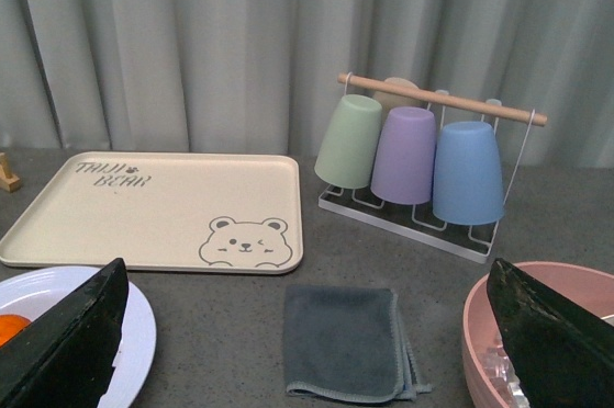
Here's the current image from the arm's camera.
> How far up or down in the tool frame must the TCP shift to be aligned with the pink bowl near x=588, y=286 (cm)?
For the arm to point straight at the pink bowl near x=588, y=286, its up/down shift in the gripper's frame is 21.5 cm down.
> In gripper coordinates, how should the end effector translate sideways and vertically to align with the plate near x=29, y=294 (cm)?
The in-plane displacement from the gripper axis to the plate near x=29, y=294 amounts to 25.2 cm left and 26.7 cm down.
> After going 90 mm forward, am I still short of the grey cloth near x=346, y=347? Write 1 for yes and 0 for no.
1
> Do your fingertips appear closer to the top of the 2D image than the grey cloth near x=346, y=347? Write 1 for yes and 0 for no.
1.
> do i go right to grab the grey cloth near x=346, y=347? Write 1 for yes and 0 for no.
1
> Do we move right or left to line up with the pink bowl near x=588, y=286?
With the gripper as reference, the pink bowl near x=588, y=286 sits to the right.
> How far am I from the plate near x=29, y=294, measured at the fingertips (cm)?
From the fingertips, the distance to the plate near x=29, y=294 comes to 44.3 cm.
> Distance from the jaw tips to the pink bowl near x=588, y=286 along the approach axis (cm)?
To be level with the pink bowl near x=588, y=286, the gripper must still advance 20.9 cm.
